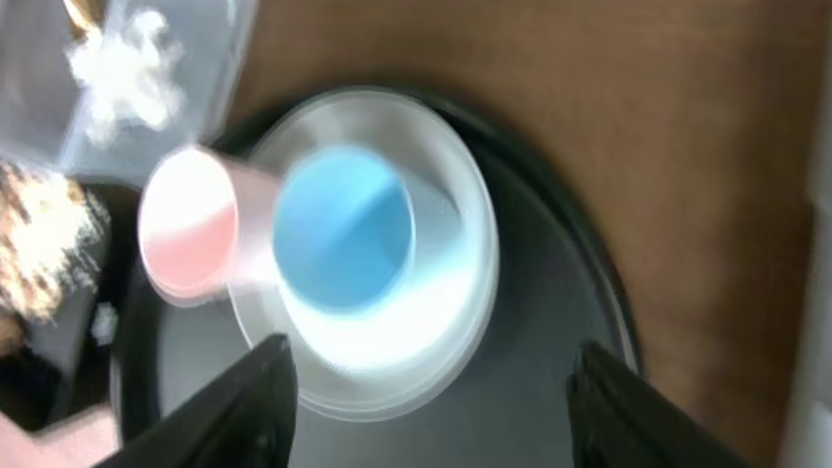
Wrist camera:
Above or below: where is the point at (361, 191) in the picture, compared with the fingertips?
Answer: above
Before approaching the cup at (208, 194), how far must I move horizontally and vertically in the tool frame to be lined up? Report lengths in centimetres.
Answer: left: 12.3 centimeters and down: 6.8 centimeters
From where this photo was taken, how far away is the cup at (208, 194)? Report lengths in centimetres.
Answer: about 30.1 centimeters
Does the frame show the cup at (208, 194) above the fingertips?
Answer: yes
